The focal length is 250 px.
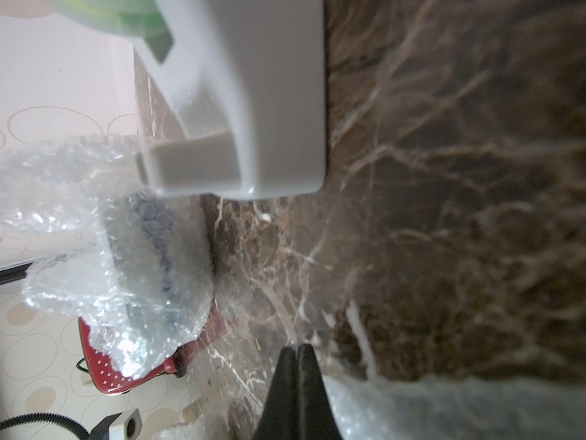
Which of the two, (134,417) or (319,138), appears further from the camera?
(134,417)

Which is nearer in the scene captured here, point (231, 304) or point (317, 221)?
point (317, 221)

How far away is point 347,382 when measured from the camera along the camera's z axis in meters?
0.089

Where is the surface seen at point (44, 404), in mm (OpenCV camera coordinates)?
(-655, 453, 662)

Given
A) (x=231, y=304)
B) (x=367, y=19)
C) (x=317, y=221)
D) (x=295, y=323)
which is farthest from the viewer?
(x=231, y=304)

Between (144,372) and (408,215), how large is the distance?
0.587ft

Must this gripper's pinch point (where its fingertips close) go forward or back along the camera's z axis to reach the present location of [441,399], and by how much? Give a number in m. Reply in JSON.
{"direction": "back", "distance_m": 0.036}

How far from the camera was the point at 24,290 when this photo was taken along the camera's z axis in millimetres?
133

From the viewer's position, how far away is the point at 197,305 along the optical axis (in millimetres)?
174

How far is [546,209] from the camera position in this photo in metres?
0.038

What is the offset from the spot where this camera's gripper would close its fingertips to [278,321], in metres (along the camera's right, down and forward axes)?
(-0.009, -0.002, 0.030)

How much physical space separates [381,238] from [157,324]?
5.70 inches

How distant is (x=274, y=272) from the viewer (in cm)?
11.7

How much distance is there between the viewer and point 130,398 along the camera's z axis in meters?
0.744

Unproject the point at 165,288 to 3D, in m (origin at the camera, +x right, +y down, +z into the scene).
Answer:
(-0.077, 0.038, 0.150)

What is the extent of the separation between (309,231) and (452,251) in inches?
1.84

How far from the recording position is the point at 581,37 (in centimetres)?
3.1

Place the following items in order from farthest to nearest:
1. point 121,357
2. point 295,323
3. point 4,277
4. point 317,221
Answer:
point 4,277 → point 121,357 → point 295,323 → point 317,221

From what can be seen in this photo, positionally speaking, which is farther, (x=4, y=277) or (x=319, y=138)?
(x=4, y=277)

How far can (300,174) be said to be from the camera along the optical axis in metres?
0.068

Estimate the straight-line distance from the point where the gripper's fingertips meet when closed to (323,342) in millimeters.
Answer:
11

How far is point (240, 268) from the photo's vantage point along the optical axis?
0.505ft

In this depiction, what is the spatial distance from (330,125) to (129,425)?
1.504ft

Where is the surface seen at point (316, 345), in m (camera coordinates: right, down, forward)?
(0.010, 0.048, 0.102)

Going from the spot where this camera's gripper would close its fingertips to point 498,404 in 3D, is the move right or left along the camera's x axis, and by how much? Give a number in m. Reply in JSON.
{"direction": "right", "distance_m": 0.039}

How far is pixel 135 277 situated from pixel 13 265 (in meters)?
0.895

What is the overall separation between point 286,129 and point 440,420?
0.255ft
